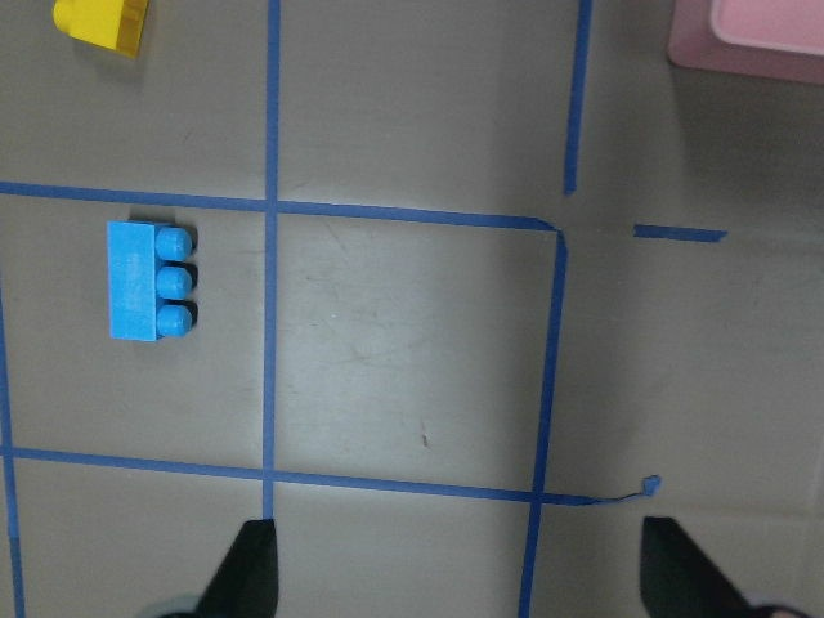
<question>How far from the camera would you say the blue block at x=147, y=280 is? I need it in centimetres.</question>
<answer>47.5cm</answer>
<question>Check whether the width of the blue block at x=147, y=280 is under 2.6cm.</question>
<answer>No</answer>
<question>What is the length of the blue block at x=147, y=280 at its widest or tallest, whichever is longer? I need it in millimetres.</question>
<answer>94mm</answer>
